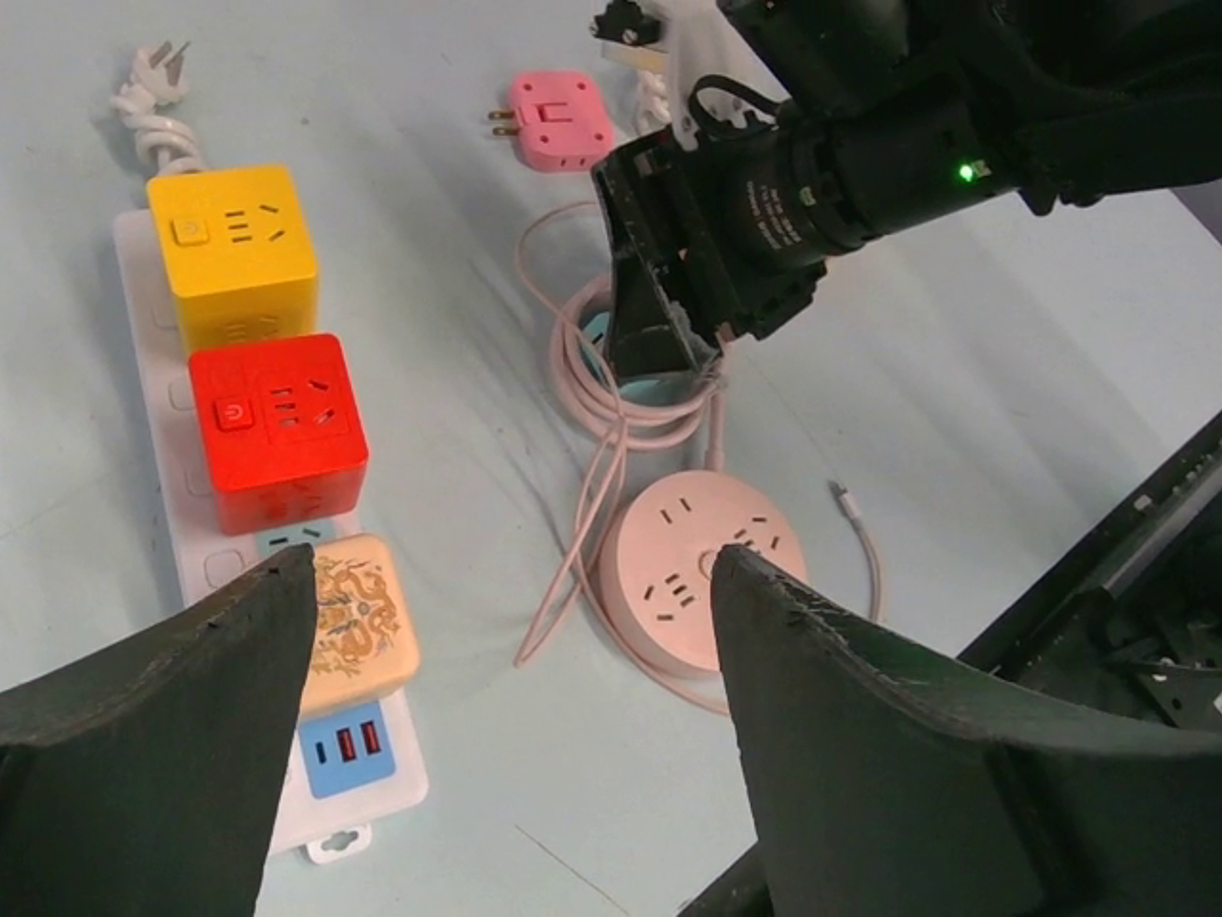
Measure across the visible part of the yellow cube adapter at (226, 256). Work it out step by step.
True span ≈ 5.7 cm
Edge pixels: (167, 270), (308, 238)
Apparent span = √((308 - 167)² + (270 - 238)²) = 145 px
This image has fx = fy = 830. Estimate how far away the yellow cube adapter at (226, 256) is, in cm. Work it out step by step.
Depth = focal length · true span / apparent span = 830 · 5.7 / 145 = 32.6 cm
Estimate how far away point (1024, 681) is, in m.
0.45
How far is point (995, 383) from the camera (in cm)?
52.5
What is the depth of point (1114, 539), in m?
0.50
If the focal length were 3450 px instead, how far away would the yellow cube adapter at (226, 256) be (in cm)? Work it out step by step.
Depth = focal length · true span / apparent span = 3450 · 5.7 / 145 = 135.6 cm
